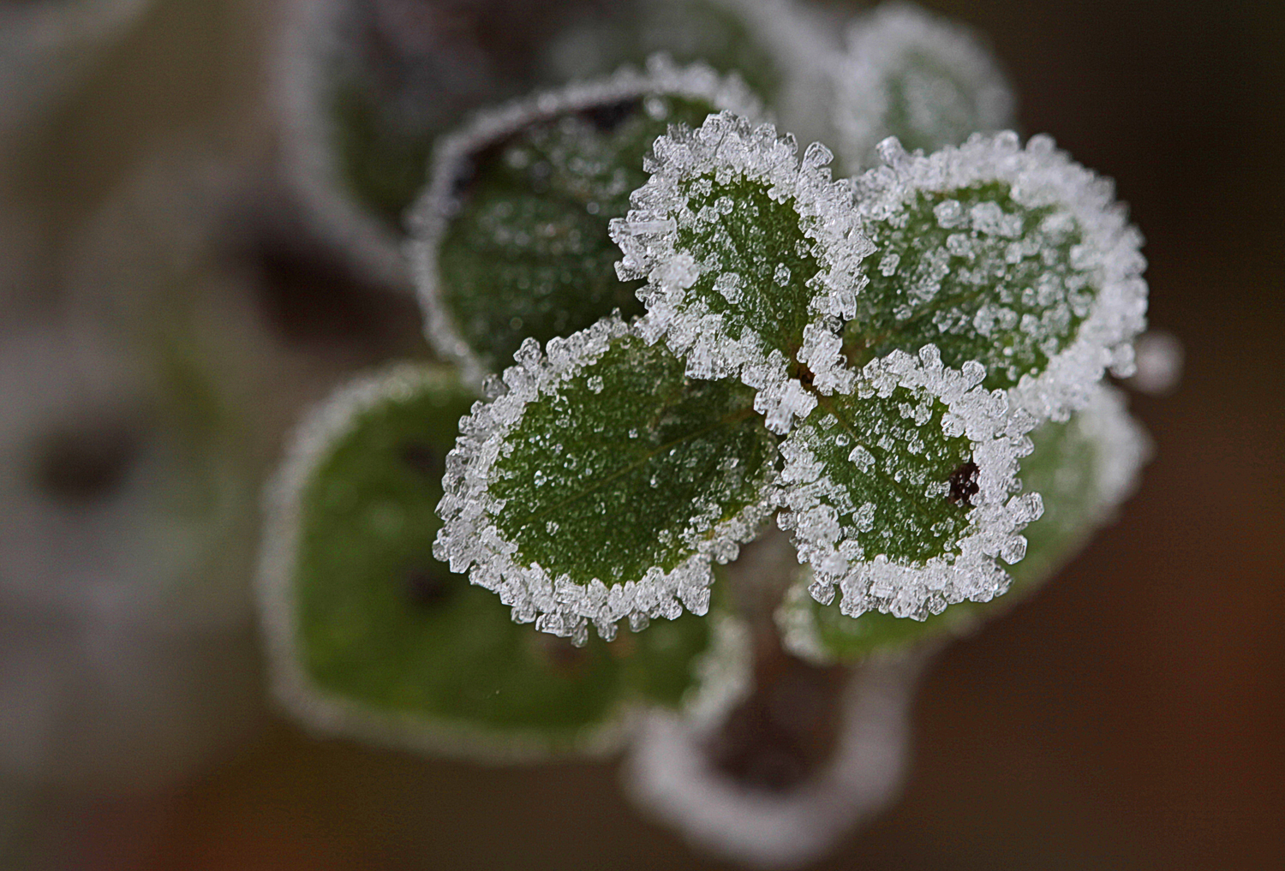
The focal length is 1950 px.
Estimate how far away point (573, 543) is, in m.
0.052
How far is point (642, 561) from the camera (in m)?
0.052
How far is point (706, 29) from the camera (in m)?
0.069
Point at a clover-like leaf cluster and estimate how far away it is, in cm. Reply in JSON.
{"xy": [801, 379], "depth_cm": 5.2}
